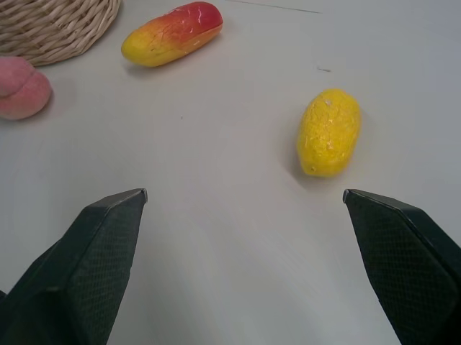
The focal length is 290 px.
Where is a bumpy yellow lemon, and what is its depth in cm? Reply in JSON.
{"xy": [330, 123], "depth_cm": 21.1}
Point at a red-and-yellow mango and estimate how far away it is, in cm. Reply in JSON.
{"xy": [178, 32], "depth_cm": 30.7}
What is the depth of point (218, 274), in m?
0.206
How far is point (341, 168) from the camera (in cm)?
21.1
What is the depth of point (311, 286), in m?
0.187
